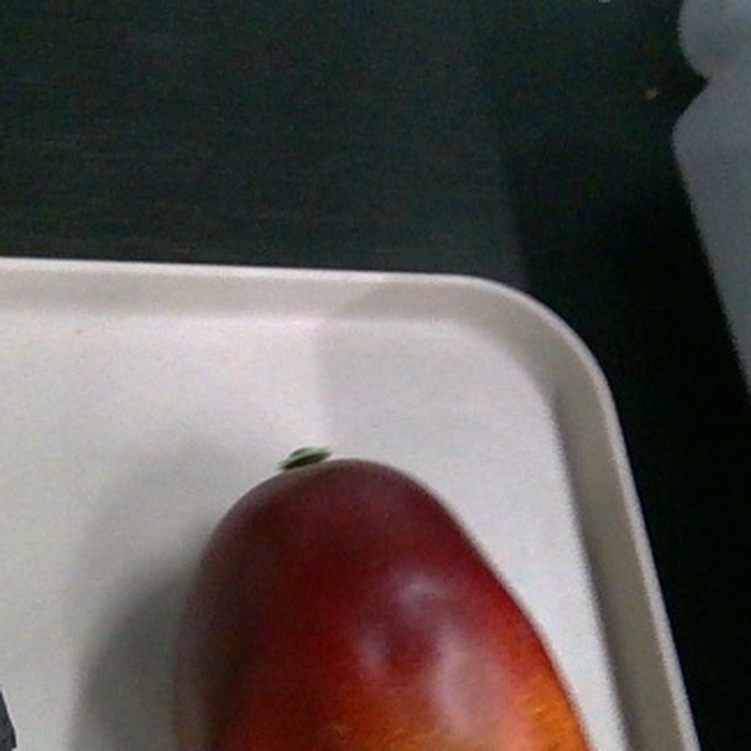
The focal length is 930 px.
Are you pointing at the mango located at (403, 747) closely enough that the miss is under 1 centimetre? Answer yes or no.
no

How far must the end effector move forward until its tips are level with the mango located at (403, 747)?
about 0.015 metres

